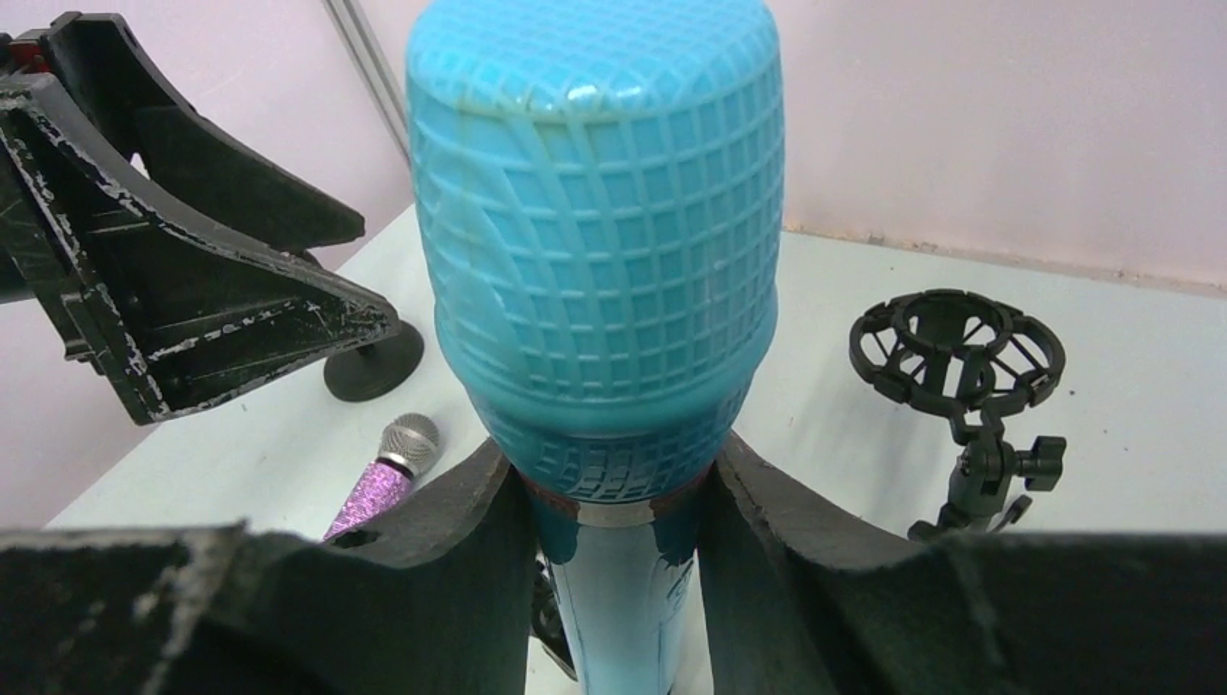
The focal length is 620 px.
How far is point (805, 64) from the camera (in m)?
0.56
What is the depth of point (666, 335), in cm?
6.7
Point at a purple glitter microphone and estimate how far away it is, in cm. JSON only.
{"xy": [407, 456], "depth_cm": 52.8}
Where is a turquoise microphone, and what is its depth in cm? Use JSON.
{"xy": [598, 107], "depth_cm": 5.6}
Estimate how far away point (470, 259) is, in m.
0.07
